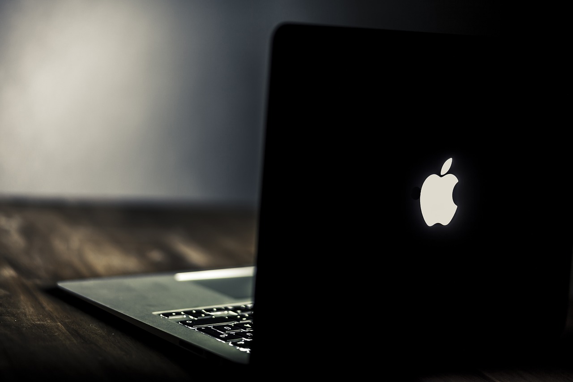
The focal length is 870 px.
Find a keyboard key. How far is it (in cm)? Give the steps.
Location: (206, 321)
Edges: (179, 323), (233, 320)
Size in the image = √((233 - 179)² + (323 - 320)²) = 54 px
Real size ≈ 4.6 cm
Depth = focal length · real size / size in the image = 870 · 4.6 / 54 = 74.1 cm
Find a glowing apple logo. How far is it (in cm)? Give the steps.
Location: (438, 196)
Edges: (433, 225), (446, 160)
Size in the image = √((446 - 433)² + (225 - 160)²) = 66 px
Real size ≈ 5.4 cm
Depth = focal length · real size / size in the image = 870 · 5.4 / 66 = 71.2 cm
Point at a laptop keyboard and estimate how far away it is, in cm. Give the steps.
Location: (219, 322)
Edges: (155, 313), (252, 329)
Size in the image = √((252 - 155)² + (329 - 313)²) = 98 px
Real size ≈ 8.4 cm
Depth = focal length · real size / size in the image = 870 · 8.4 / 98 = 74.6 cm
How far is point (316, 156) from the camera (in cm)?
65.3
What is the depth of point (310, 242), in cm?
65.7
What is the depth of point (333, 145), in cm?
65.9
